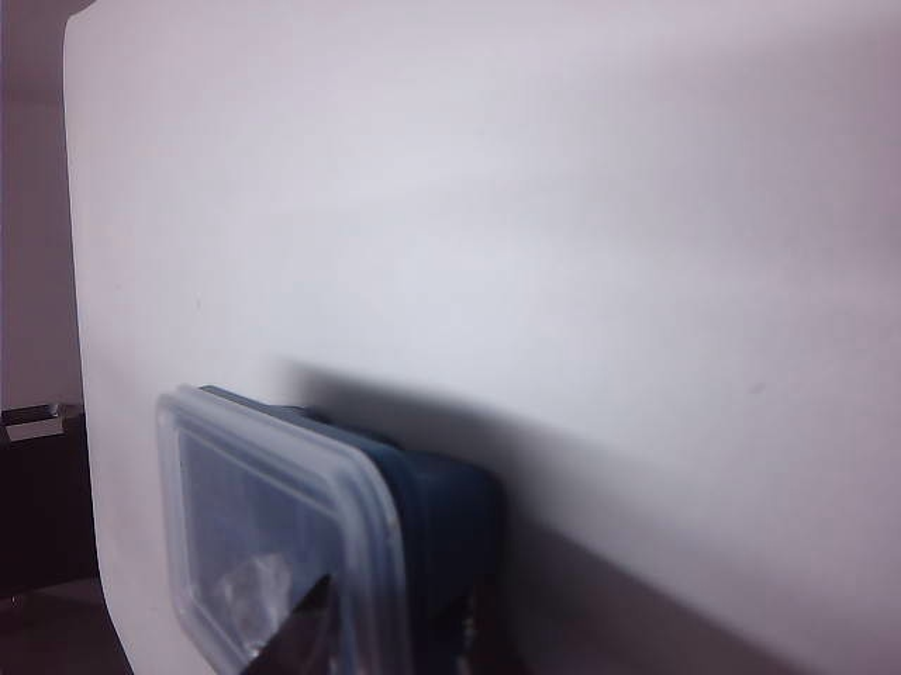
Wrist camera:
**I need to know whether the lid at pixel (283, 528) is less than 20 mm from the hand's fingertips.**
No

